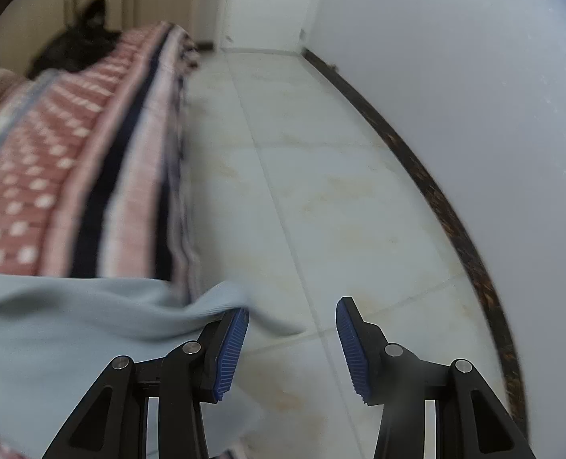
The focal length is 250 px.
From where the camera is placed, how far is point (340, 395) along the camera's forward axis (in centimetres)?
56.4

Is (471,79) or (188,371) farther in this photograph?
(471,79)

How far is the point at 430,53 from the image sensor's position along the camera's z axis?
0.85 meters

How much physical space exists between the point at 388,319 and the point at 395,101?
1198mm

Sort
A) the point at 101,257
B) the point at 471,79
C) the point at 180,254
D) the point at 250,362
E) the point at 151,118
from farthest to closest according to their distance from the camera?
the point at 471,79, the point at 250,362, the point at 151,118, the point at 180,254, the point at 101,257

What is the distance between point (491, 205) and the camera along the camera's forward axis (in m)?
0.78

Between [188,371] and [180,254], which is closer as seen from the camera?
[188,371]

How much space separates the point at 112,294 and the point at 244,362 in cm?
53.2

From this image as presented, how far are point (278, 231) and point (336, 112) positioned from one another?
1.01m

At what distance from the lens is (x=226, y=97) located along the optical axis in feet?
4.17

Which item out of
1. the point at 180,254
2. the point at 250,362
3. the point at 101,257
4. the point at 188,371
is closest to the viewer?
the point at 188,371

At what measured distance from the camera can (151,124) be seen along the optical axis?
27.5 cm

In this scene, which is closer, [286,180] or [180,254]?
[180,254]

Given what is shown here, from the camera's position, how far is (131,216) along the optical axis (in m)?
0.19

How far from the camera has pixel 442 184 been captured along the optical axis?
3.370 ft

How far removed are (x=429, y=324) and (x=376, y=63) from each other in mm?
1519

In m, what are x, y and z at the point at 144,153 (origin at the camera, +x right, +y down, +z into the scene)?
(-0.161, -0.089, 0.244)

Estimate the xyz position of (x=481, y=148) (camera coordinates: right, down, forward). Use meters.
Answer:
(0.858, -0.370, 0.770)

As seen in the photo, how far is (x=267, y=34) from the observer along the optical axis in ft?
5.97

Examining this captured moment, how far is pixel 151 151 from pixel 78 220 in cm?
12.3

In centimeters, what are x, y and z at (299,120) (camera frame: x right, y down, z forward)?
(8.5, -59.4, 124.6)

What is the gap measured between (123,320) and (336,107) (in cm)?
162.5

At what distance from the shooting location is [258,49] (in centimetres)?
194.1
